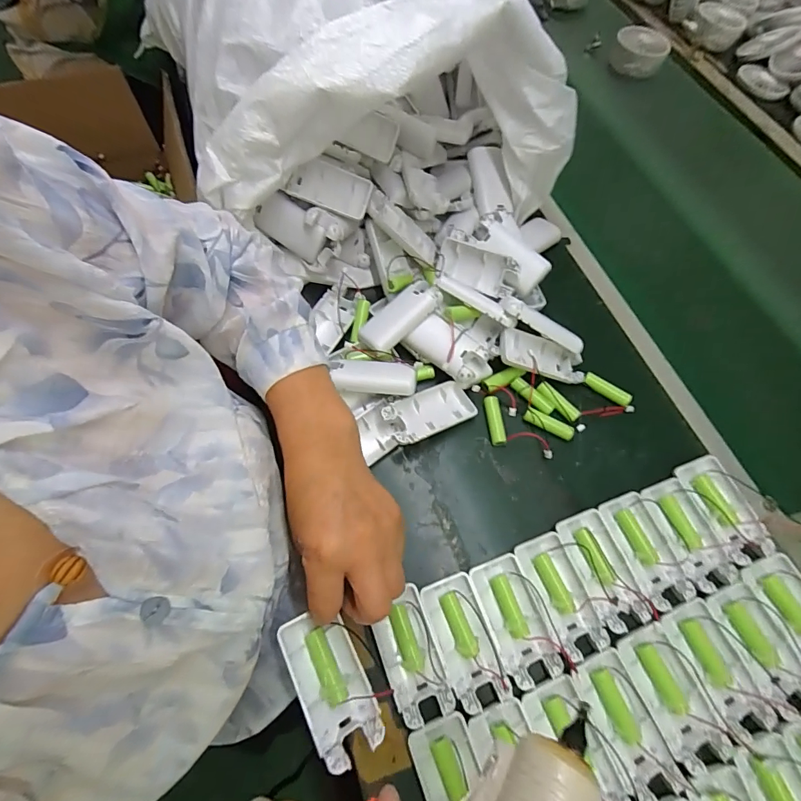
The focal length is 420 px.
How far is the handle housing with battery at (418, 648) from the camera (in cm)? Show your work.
Endpoints: (407, 585), (451, 712)
Real size ≈ 11.0 cm
Apparent size = sqrt((451 - 407)^2 + (712 - 585)^2) = 134 px
Distance = focal length * real size / apparent size = 420 * 11.0 / 134 = 34.5 cm
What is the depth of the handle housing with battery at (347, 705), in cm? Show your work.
Endpoints: (296, 617), (350, 770)
Real size ≈ 11.5 cm
Apparent size = sqrt((350 - 296)^2 + (770 - 617)^2) = 162 px
Distance = focal length * real size / apparent size = 420 * 11.5 / 162 = 29.8 cm
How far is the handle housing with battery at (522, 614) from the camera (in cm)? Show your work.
Endpoints: (480, 565), (534, 687)
Real size ≈ 11.3 cm
Apparent size = sqrt((534 - 480)^2 + (687 - 565)^2) = 133 px
Distance = focal length * real size / apparent size = 420 * 11.3 / 133 = 35.7 cm
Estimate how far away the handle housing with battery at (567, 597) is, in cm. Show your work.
Endpoints: (531, 539), (592, 652)
Real size ≈ 11.1 cm
Apparent size = sqrt((592 - 531)^2 + (652 - 539)^2) = 128 px
Distance = focal length * real size / apparent size = 420 * 11.1 / 128 = 36.4 cm
